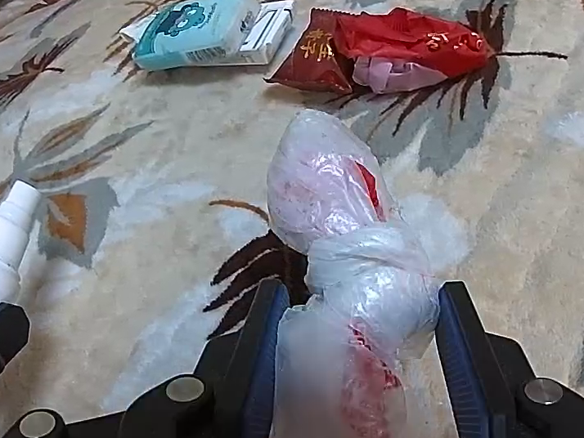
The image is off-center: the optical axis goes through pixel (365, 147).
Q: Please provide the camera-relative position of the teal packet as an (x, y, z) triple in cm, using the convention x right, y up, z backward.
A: [-9.1, 8.1, -28.3]
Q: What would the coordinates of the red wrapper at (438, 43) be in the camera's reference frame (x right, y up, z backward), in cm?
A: [4.2, 6.4, -25.9]
